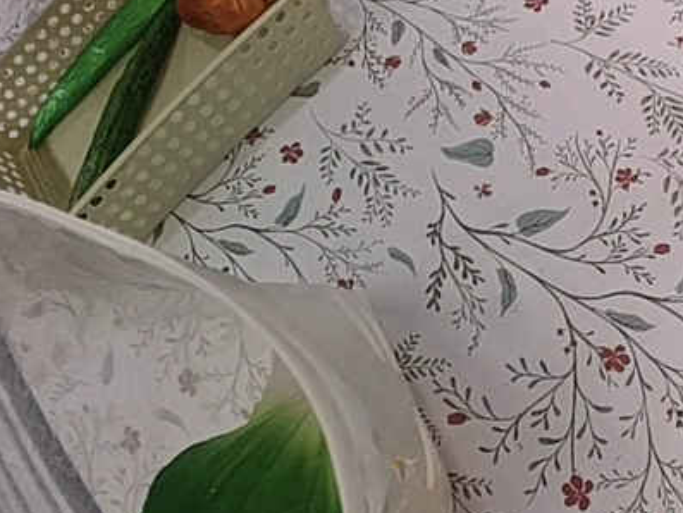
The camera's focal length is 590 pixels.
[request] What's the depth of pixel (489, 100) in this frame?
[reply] Approx. 358 mm
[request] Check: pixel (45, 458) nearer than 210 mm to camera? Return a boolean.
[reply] False
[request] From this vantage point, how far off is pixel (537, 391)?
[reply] Approx. 302 mm
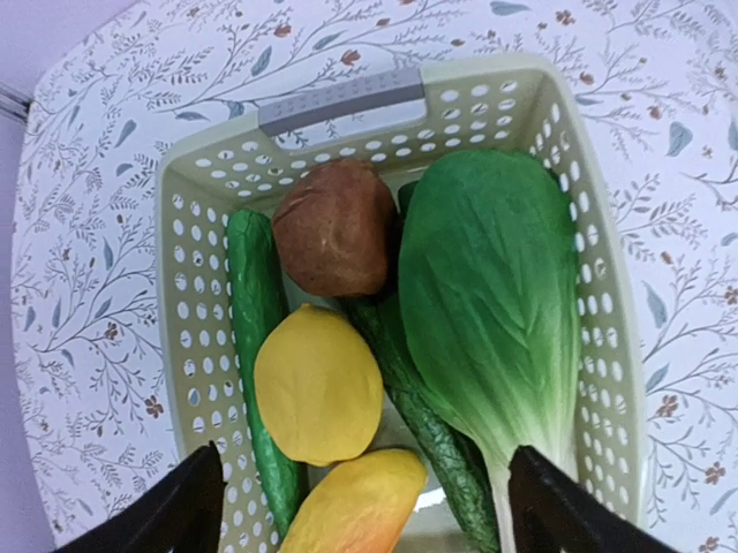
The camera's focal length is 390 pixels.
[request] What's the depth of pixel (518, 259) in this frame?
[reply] Approx. 153 mm
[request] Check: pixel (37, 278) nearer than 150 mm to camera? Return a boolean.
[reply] False
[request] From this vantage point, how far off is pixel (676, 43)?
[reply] Approx. 210 mm
